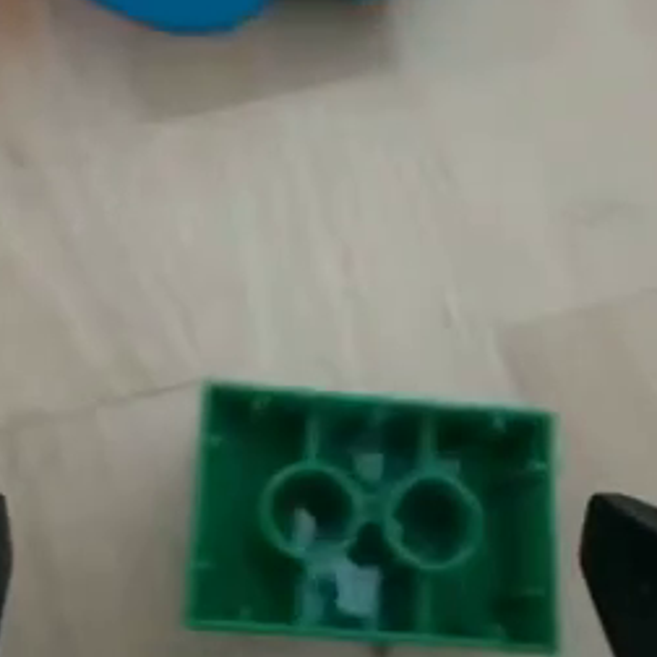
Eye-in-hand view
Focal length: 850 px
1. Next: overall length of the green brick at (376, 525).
About 4.7 cm, I think.
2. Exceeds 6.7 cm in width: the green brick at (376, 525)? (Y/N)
N
